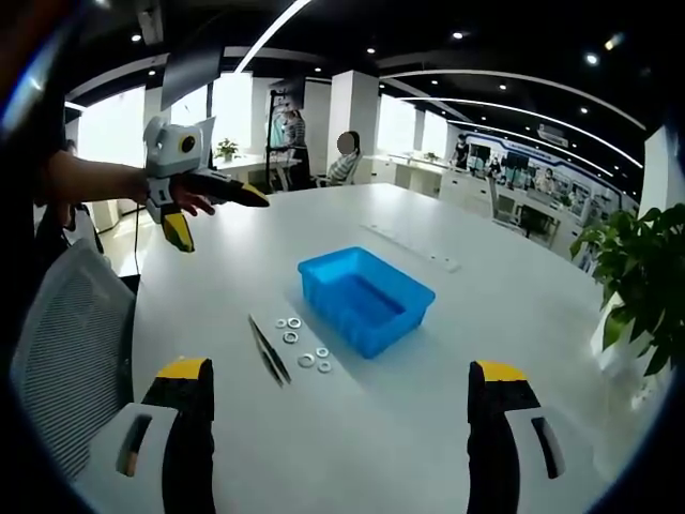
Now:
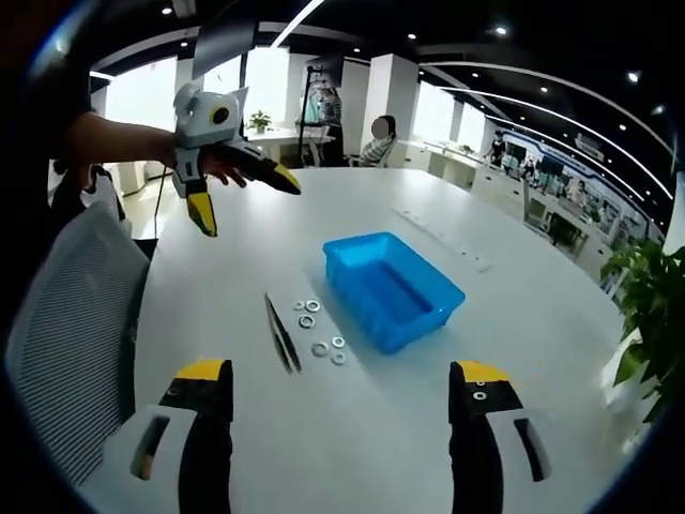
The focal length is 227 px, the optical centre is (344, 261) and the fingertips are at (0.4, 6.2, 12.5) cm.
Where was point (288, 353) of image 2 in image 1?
[277, 367]
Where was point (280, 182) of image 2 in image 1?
[249, 198]
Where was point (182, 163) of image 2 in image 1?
[155, 191]
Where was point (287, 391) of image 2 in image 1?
[277, 402]
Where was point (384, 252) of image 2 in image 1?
[356, 265]
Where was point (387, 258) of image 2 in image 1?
[360, 271]
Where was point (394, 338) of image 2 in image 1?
[373, 343]
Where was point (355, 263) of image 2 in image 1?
[330, 279]
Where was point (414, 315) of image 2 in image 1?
[389, 319]
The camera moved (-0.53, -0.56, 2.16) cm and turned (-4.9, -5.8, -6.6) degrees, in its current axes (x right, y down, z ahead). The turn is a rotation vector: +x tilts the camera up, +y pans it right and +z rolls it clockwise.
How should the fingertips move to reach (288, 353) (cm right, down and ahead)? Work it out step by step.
Match in image 1: (277, 367)
Lens distortion: too large to triangulate
Estimated depth ~ 22.2 cm
Right of the camera ~ -5.9 cm
Down from the camera ~ 9.8 cm
From the fingertips = (right, down, depth) - fingertips = (-5.9, 9.8, 22.2) - (0.4, 6.2, 12.5) = (-6.3, 3.6, 9.7) cm
Between the fingers? no
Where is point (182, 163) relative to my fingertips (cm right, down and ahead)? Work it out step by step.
Match in image 1: (155, 191)
Lens distortion: too large to triangulate
Estimated depth ~ 19.2 cm
Right of the camera ~ -18.5 cm
Down from the camera ~ -11.2 cm
From the fingertips = (right, down, depth) - fingertips = (-18.5, -11.2, 19.2) - (0.4, 6.2, 12.5) = (-18.9, -17.4, 6.7) cm
Between the fingers? no
